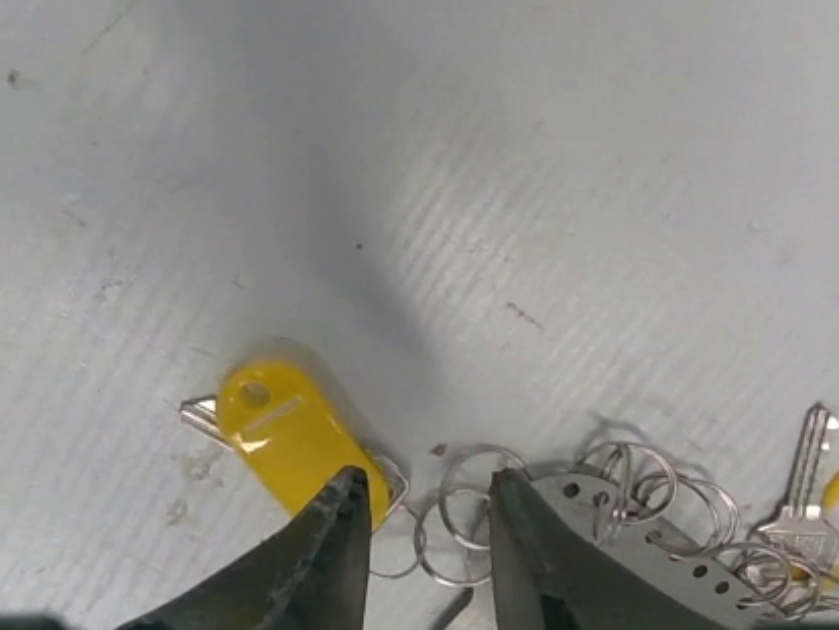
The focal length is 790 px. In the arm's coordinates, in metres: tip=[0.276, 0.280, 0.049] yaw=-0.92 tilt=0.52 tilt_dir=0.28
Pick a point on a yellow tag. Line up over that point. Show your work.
Yellow tag: pixel (275, 415)
Spot straight below the gripper: (404, 416)
Error right in the image ~ -0.028 m
Error up in the image ~ 0.005 m
Image right, in the arm's axes = (cos(yaw), sin(yaw)) = (cos(-0.92), sin(-0.92)) = (0.606, -0.796)
Image up, in the arm's axes = (-sin(yaw), cos(yaw)) = (0.796, 0.606)
Move = error right * image right + error up * image up = -0.028 * (0.606, -0.796) + 0.005 * (0.796, 0.606) = (-0.013, 0.025) m
New position = tip + move = (0.276, 0.280) + (-0.013, 0.025) = (0.263, 0.305) m
Length of the move = sqrt((-0.013)**2 + 0.025**2) = 0.028 m
Lined up already (within 0.02 m)? 0.028 >= 0.02, so no
